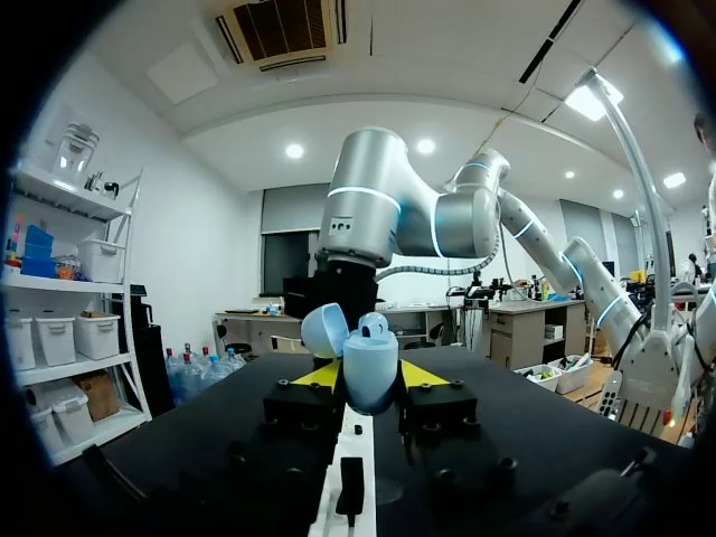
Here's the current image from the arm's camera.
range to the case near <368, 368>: 0.1m.
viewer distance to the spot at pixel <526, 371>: 1.4m.
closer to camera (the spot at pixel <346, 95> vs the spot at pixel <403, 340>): The spot at pixel <346, 95>.
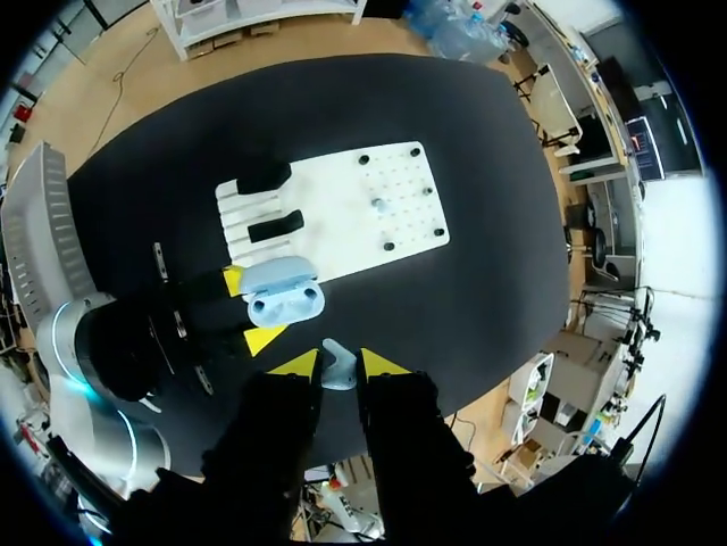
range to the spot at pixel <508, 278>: 0.4m.
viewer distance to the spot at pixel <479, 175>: 0.3m.
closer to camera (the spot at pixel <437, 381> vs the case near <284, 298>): The case near <284, 298>.
